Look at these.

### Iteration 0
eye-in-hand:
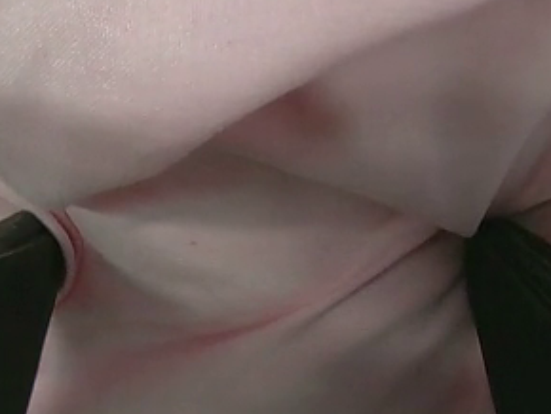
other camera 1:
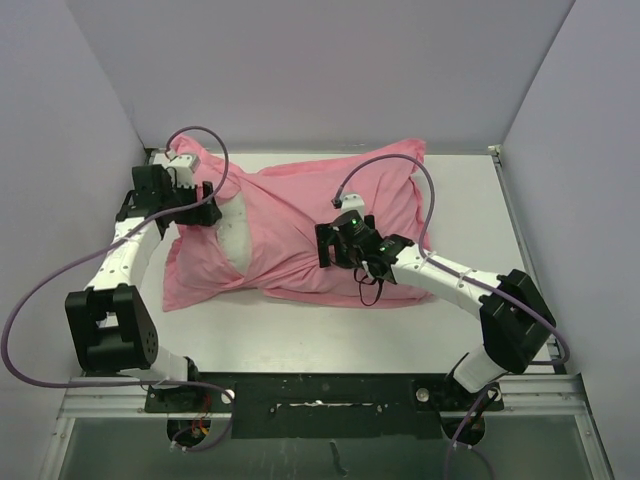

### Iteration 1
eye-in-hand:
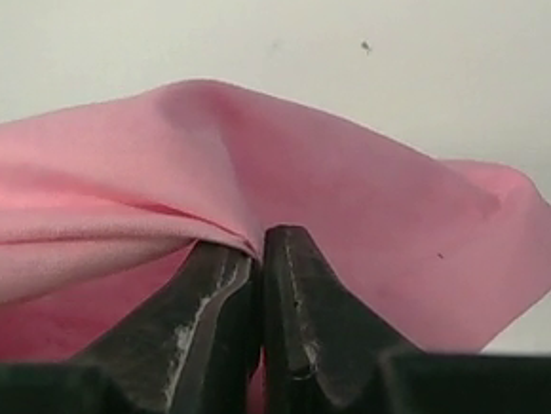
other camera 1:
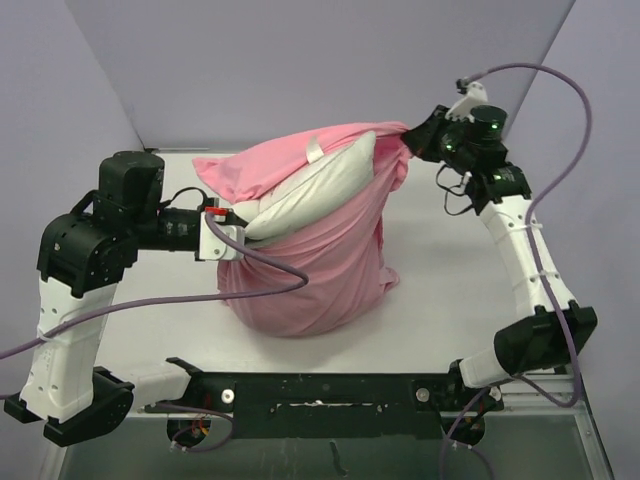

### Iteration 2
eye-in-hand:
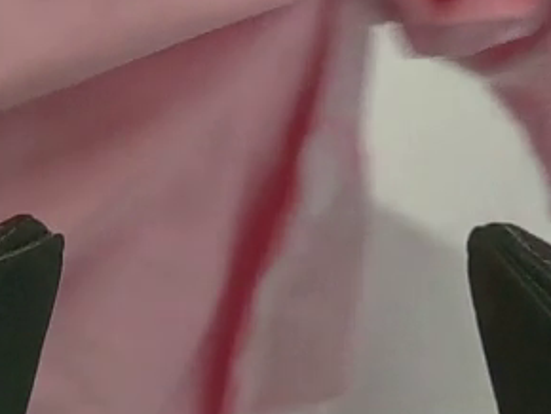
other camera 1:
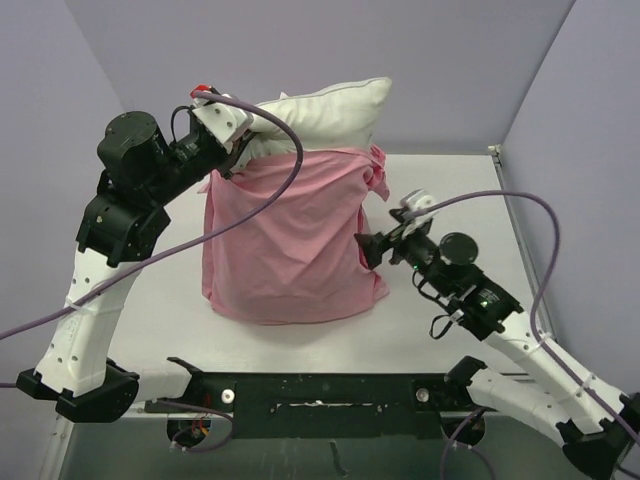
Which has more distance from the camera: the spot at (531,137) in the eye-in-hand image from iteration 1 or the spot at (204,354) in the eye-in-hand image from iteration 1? The spot at (531,137) in the eye-in-hand image from iteration 1
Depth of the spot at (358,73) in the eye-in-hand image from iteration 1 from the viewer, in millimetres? 586 millimeters
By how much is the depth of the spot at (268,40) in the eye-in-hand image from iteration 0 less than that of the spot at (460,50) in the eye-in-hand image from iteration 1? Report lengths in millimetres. 444 millimeters
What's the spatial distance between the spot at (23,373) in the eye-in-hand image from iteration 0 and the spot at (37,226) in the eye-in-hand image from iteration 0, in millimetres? 26 millimeters
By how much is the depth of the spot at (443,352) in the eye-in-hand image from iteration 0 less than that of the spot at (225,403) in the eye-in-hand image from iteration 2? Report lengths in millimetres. 109 millimeters
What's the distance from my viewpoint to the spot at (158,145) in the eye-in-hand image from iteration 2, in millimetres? 191 millimeters
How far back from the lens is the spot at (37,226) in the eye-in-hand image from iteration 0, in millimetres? 139 millimeters
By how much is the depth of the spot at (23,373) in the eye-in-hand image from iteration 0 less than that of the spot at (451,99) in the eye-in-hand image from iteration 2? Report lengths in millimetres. 450 millimeters
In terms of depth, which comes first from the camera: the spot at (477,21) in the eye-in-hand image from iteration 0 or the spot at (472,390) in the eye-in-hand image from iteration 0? The spot at (477,21) in the eye-in-hand image from iteration 0
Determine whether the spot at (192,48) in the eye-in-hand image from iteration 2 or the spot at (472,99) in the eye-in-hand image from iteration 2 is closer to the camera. The spot at (192,48) in the eye-in-hand image from iteration 2
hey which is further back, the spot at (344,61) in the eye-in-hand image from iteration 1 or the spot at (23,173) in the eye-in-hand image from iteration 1 The spot at (344,61) in the eye-in-hand image from iteration 1
